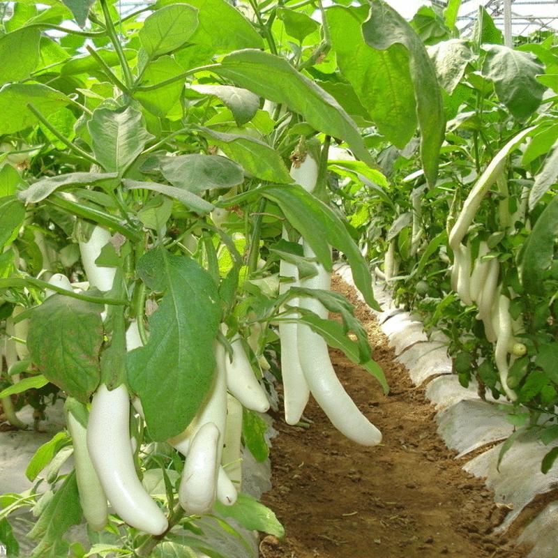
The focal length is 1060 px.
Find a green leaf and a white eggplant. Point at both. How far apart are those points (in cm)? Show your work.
Green leaf: at (176, 343), depth ≈ 121.3 cm
White eggplant: at (119, 461), depth ≈ 122.0 cm
Gap in the image plane ≈ 15.1 cm
Depth gap = 122.0 - 121.3 = 0.7 cm
Distance = sqrt(gap in the image plane^2 + depth gap^2) = sqrt(15.1^2 + 0.7^2) = 15.1 cm
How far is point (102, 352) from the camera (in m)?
1.26
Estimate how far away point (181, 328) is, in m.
1.22
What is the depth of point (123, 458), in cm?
122.5
